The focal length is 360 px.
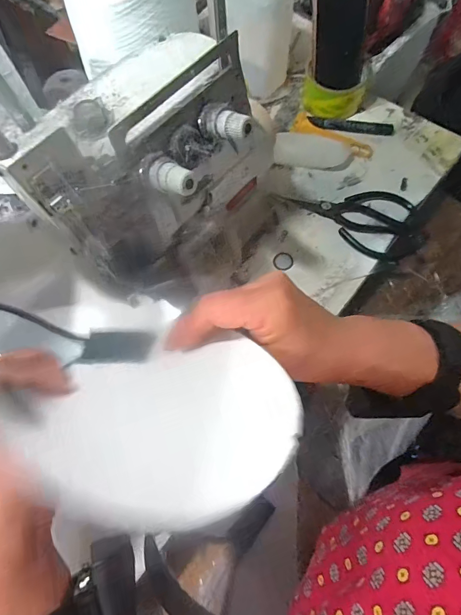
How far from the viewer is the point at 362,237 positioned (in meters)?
0.465

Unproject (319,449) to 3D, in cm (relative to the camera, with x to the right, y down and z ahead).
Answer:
(10.3, 16.4, 41.9)

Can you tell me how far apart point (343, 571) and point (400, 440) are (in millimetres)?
212

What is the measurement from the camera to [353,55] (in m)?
0.504

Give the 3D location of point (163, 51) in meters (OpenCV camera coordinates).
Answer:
(-0.056, -0.216, 0.305)

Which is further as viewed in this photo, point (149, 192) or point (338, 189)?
point (338, 189)

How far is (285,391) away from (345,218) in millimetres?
342

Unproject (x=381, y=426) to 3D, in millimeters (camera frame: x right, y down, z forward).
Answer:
(179, 141, 428)

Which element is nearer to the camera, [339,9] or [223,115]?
[223,115]

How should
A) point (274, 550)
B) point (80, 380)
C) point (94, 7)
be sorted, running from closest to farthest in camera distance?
point (80, 380), point (274, 550), point (94, 7)

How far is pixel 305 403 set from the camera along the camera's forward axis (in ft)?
1.415

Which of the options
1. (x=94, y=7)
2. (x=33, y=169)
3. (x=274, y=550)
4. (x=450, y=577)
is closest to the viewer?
(x=450, y=577)

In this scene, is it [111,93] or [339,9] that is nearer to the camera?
[111,93]

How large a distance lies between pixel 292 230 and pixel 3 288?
1.089 ft

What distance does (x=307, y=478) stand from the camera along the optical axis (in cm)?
40.8

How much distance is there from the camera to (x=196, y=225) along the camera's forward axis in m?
0.351

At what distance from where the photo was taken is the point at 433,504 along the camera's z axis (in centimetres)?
23.2

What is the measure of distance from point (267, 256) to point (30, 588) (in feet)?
1.239

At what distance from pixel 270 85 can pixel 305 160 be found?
0.136m

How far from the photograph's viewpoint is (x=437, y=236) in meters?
0.519

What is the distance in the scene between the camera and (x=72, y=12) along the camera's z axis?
0.459 meters

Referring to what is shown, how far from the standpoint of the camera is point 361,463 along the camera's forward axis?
41.6 centimetres

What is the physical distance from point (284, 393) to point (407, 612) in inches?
5.32
